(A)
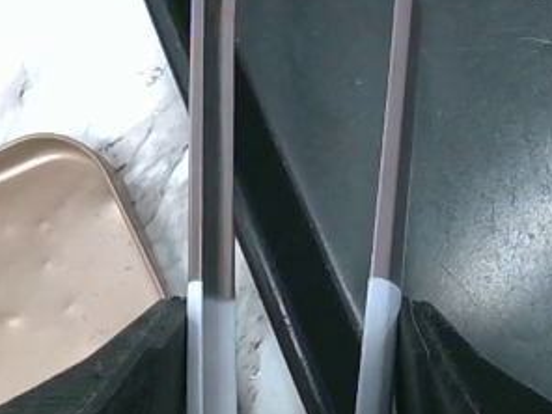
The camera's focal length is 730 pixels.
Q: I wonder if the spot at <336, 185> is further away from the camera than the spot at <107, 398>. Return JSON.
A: {"answer": true}
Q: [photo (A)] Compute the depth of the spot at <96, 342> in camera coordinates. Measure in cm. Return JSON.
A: {"answer_cm": 20.4}
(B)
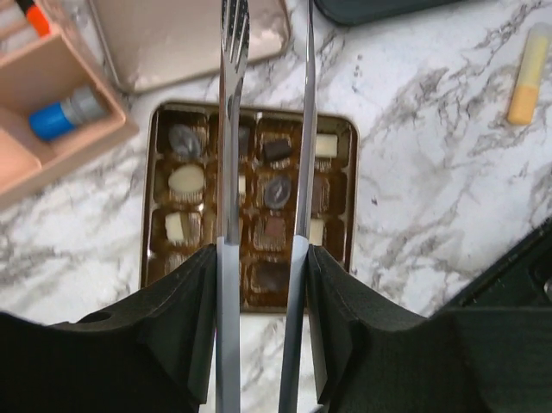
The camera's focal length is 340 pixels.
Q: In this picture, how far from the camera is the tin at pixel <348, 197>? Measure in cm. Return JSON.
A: {"answer_cm": 30.6}
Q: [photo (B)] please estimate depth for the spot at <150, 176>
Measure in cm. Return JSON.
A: {"answer_cm": 28.7}
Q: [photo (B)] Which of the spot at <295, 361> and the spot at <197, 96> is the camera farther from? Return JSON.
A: {"answer": "spot at <197, 96>"}
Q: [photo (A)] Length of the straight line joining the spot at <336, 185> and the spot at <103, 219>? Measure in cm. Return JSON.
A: {"answer_cm": 6.7}
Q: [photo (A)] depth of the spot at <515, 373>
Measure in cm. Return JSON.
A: {"answer_cm": 17.8}
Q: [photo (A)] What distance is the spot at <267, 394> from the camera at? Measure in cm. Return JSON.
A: {"answer_cm": 19.4}
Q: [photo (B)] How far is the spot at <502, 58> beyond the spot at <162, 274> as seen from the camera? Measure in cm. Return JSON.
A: {"answer_cm": 7.7}
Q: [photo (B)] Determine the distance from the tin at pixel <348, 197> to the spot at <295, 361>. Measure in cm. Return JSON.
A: {"answer_cm": 20.3}
